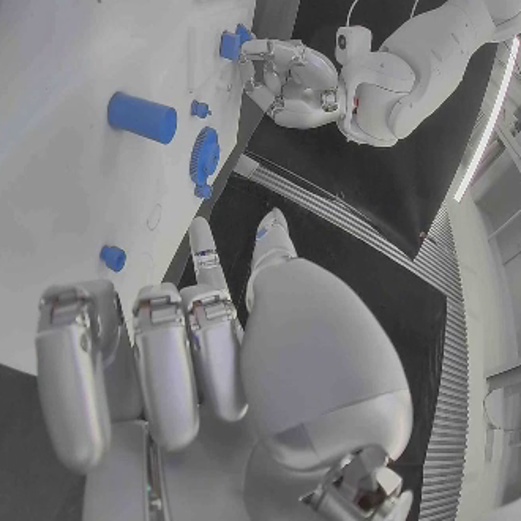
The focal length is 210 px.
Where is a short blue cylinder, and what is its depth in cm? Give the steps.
Position in the image: (155, 122)
Opposite edges: (137, 133), (147, 102)
Size in pixels = √((147 − 137)² + (133 − 102)²) = 33 px
Real size ≈ 1.4 cm
Distance from the camera = focal length × real size ÷ size in pixels = 210 × 1.4 ÷ 33 = 8.9 cm
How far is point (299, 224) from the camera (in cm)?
97.4
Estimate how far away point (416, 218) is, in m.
1.03
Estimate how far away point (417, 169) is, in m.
0.87
